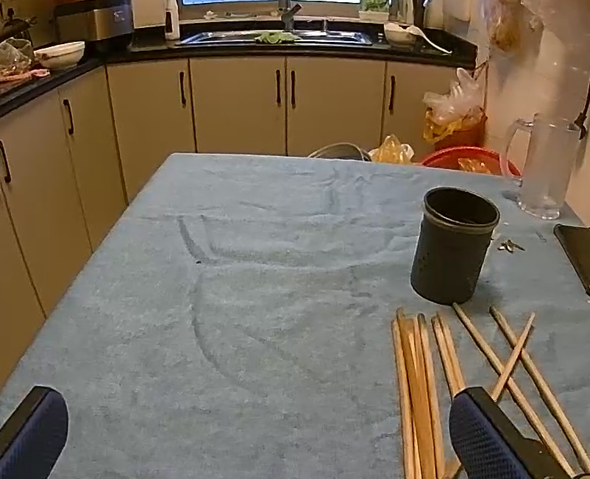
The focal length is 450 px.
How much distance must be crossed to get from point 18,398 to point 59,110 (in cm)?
125.0

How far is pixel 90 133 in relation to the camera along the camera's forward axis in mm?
1528

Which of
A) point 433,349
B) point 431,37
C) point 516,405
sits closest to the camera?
point 516,405

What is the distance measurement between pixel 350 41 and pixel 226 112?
1.819ft

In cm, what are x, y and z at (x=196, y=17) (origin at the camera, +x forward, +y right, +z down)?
(201.6, -46.5, -111.1)

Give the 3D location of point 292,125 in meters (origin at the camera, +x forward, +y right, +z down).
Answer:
(1.672, -0.006, -0.430)

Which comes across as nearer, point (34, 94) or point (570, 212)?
point (570, 212)

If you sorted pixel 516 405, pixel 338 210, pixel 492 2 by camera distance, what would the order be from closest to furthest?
pixel 516 405 → pixel 338 210 → pixel 492 2

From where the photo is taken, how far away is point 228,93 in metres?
1.623

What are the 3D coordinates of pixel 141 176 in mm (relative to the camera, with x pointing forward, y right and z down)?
(1836, -649, -275)

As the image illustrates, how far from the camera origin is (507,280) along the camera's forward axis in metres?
0.491

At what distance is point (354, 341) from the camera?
1.320 feet

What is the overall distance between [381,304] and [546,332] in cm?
18.3

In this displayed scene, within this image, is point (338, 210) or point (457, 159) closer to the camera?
point (338, 210)

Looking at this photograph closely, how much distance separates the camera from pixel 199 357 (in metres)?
0.377

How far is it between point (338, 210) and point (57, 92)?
1.147 meters

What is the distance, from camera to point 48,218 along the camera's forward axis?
1299 mm

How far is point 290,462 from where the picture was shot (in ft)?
0.962

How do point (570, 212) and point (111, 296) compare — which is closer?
point (111, 296)

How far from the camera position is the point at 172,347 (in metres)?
0.385

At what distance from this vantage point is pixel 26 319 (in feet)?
3.905

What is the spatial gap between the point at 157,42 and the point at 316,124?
760mm

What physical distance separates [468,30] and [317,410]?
1638 millimetres
